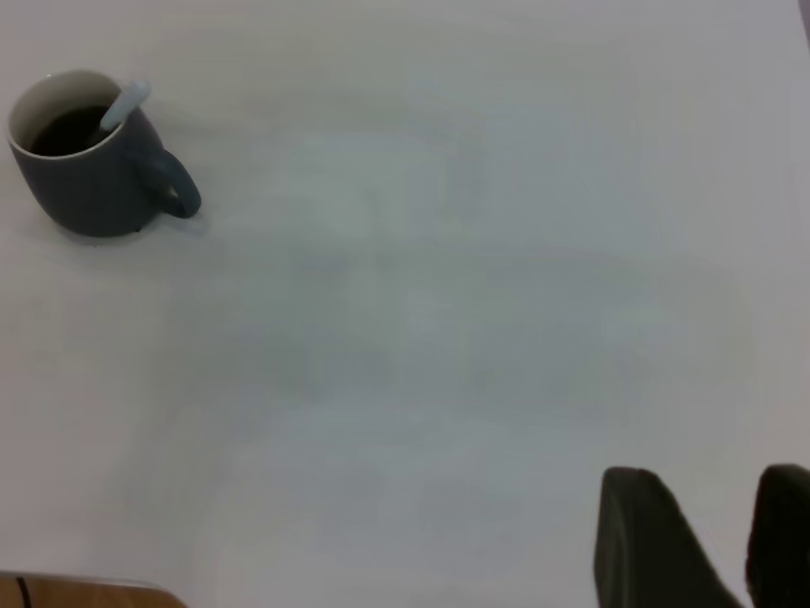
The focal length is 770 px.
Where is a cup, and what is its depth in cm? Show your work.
Pixel: (90, 189)
Edges: (39, 204), (150, 122)
Apparent span = √((150 − 39)² + (204 − 122)²) = 138 px
True span ≈ 9.8 cm
Distance = focal length × true span / apparent span = 770 × 9.8 / 138 = 54.7 cm
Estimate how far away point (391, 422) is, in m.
0.50
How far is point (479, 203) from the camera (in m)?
0.59
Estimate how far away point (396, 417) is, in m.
0.51
